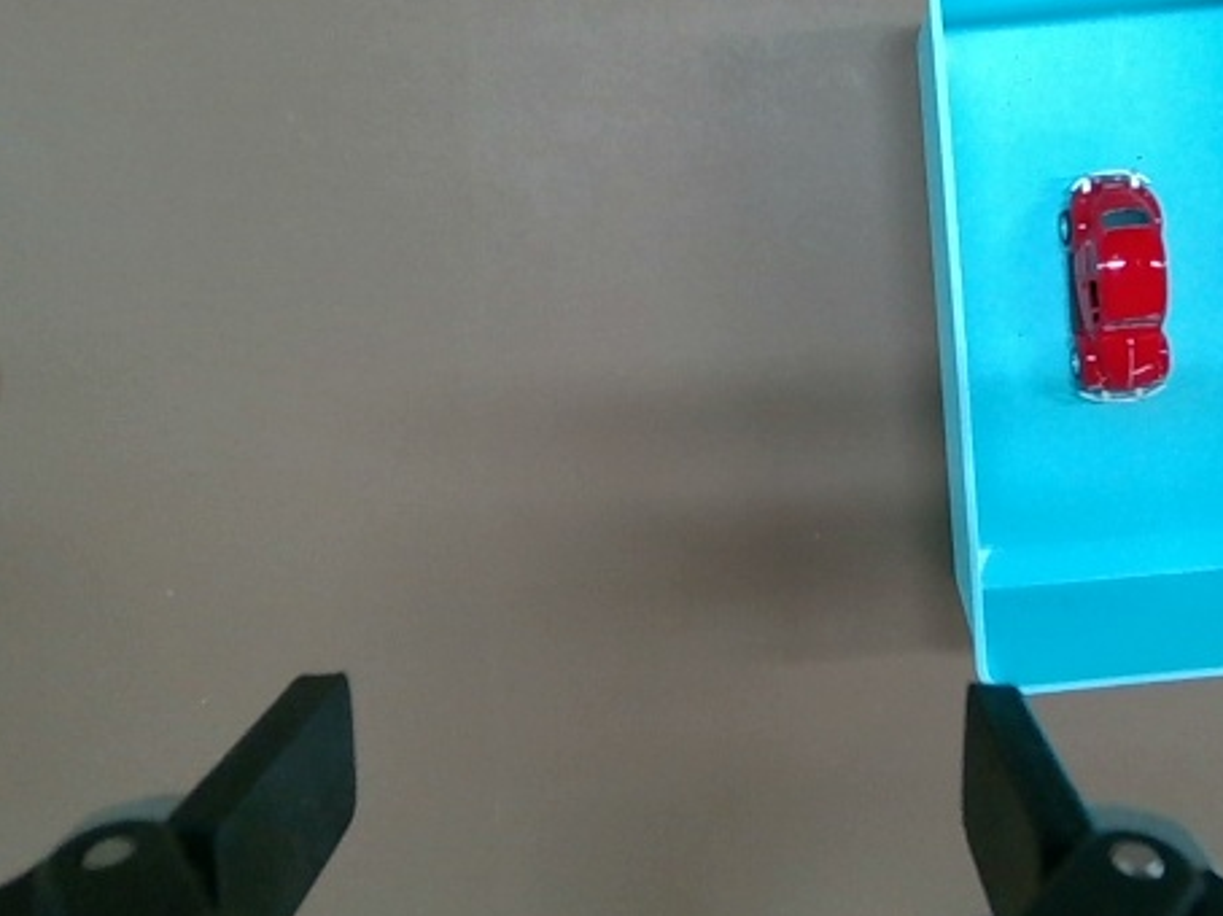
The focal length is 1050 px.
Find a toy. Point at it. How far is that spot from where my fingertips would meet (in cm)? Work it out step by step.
Where the fingertips would meet: at (668, 709), depth ≈ 16.4 cm
Toy: at (1111, 224), depth ≈ 50.3 cm
Ahead = object depth - fingertip depth = 50.3 - 16.4 = 33.9 cm
Right of the fingertips ≈ 19.2 cm
Down from the fingertips ≈ -11.1 cm
Total distance = √(ahead² + right² + down²) = √(33.9² + 19.2² + (-11.1)²) = 40.5 cm
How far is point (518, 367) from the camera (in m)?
0.551
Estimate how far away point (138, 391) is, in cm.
55.7
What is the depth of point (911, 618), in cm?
56.2
